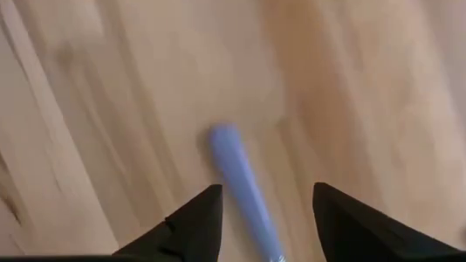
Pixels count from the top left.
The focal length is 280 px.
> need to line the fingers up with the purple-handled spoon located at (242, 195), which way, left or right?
left
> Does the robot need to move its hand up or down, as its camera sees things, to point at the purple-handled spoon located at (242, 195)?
down
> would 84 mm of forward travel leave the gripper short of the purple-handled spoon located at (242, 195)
no
